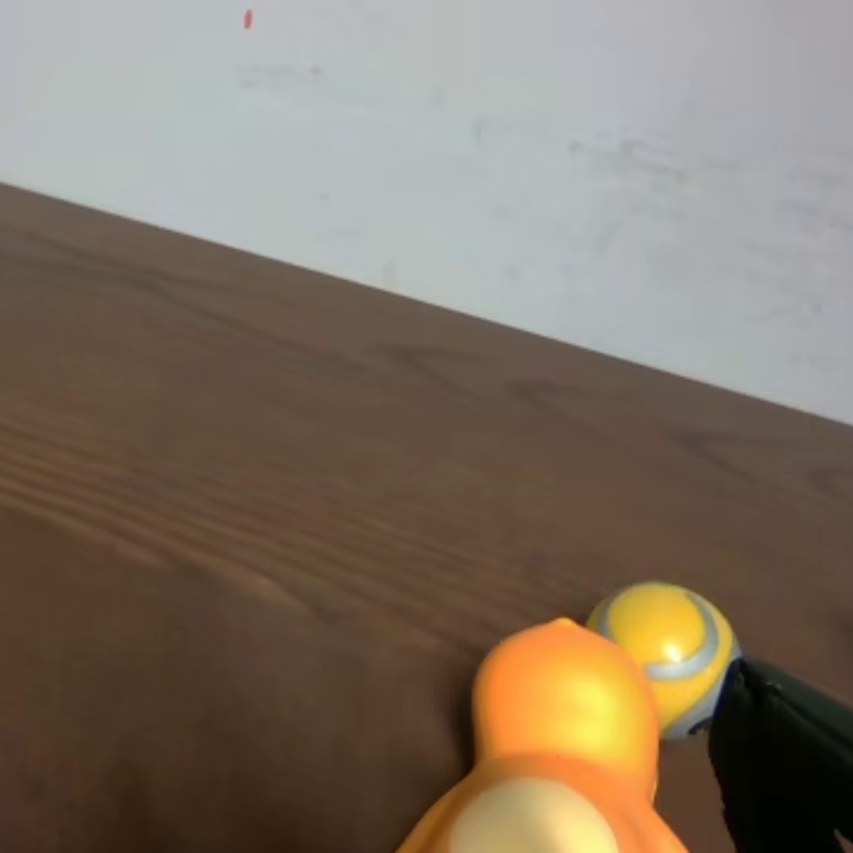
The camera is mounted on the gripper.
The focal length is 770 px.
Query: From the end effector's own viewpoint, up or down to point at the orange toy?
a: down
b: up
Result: a: down
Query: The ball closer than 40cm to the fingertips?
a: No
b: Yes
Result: b: Yes
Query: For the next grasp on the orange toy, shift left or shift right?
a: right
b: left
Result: a: right
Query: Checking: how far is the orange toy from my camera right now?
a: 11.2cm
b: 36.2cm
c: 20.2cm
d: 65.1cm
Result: c: 20.2cm
